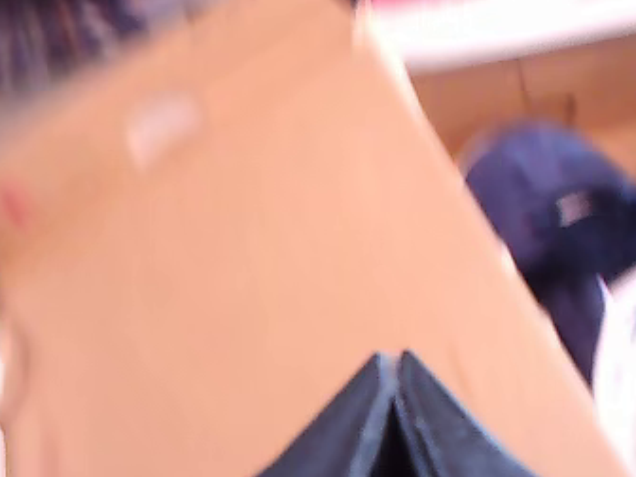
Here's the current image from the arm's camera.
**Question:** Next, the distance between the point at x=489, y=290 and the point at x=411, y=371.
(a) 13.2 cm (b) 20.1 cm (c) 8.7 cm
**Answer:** (a) 13.2 cm

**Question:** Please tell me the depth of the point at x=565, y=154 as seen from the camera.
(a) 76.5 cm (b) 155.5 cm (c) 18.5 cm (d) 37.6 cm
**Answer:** (d) 37.6 cm

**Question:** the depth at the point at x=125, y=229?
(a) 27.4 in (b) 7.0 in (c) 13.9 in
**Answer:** (c) 13.9 in

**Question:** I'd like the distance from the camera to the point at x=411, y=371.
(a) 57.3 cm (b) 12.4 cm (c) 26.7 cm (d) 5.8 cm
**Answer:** (b) 12.4 cm

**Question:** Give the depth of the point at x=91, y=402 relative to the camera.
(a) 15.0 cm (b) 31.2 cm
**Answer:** (b) 31.2 cm

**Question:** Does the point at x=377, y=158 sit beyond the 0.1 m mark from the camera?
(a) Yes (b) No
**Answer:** (a) Yes

